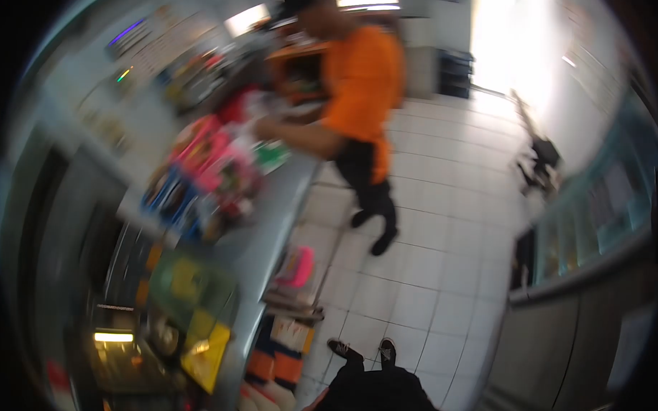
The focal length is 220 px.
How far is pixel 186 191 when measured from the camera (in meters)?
0.935

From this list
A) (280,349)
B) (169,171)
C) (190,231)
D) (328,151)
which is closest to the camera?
(328,151)

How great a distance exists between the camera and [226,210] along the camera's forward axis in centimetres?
97.2

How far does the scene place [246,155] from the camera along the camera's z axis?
45.85 inches

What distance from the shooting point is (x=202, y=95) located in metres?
2.214

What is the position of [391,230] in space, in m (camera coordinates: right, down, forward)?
(0.446, 0.177, 1.517)

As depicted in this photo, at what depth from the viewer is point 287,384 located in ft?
3.452

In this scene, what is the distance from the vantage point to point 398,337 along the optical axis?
125.6 centimetres

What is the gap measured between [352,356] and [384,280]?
1.981ft

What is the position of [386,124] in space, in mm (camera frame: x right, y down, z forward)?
(223, -320, 801)

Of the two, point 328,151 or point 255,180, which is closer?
point 328,151

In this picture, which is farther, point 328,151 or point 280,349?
point 280,349

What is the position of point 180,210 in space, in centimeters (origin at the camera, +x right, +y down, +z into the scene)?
(-75.1, 1.9, 93.1)

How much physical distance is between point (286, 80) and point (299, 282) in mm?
2409

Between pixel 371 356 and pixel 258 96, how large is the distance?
163.6 centimetres

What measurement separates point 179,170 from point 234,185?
12.02 inches

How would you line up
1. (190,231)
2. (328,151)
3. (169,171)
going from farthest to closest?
(190,231) > (169,171) > (328,151)

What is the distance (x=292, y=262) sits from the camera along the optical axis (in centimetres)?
138.6

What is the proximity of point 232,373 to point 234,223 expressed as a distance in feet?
2.242

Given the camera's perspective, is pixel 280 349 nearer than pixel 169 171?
No

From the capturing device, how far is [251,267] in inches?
35.76

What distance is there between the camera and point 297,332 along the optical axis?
4.137 feet

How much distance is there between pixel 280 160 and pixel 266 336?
1131mm
